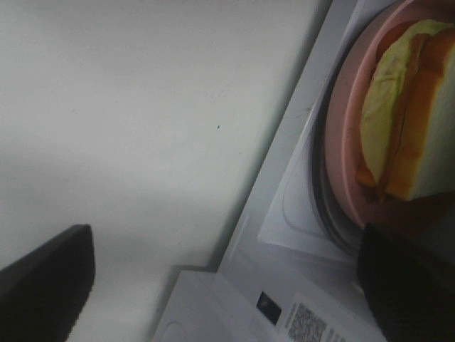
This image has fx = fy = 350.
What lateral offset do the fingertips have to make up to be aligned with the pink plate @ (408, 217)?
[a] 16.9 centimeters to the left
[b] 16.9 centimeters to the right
b
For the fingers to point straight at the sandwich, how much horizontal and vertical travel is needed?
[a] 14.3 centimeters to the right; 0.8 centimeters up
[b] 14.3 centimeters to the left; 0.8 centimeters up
a
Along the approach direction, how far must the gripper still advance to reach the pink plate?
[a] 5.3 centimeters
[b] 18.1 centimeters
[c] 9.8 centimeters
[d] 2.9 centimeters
b
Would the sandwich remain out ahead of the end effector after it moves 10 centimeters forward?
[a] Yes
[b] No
a
